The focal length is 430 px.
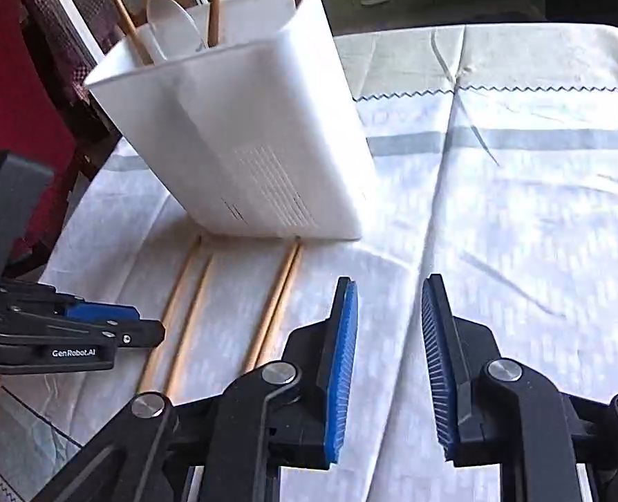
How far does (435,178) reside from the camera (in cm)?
28.8

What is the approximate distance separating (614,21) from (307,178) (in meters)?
1.178

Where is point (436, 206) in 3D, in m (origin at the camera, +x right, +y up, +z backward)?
(0.085, 0.029, -0.274)

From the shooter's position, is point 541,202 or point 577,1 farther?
point 577,1

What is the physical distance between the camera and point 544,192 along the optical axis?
0.813 ft

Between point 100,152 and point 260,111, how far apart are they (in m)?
2.169

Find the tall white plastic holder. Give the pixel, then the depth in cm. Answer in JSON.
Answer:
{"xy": [263, 142], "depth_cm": 21.5}

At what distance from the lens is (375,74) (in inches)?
14.97

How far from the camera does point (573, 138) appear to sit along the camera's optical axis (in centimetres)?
26.0

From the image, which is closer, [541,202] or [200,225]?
[541,202]

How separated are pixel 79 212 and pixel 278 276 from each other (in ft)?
0.940

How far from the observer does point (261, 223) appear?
11.56 inches

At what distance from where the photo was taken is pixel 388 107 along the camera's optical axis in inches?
13.62

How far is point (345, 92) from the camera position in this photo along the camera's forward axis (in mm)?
224

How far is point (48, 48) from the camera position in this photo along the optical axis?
106.9 centimetres

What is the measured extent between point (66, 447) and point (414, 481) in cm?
26.5

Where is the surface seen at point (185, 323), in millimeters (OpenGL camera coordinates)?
(-91, -54, -300)

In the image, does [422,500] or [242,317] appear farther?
[242,317]
